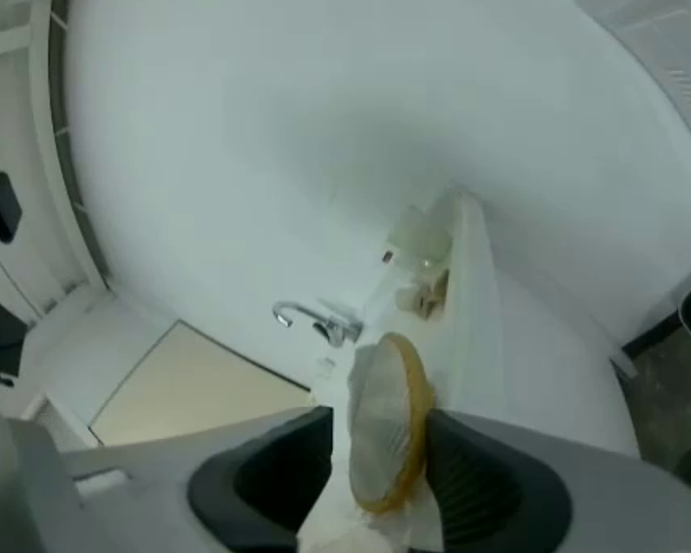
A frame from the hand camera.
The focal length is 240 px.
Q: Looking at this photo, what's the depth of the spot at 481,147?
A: Approx. 31.9 cm
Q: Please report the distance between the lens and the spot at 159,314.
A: Approx. 149.4 cm
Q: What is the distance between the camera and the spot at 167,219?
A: Approx. 78.8 cm
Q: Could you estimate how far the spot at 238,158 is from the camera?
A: Approx. 51.8 cm
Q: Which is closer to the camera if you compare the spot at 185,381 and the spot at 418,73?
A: The spot at 418,73
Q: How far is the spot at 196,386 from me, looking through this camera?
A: Approx. 123.1 cm
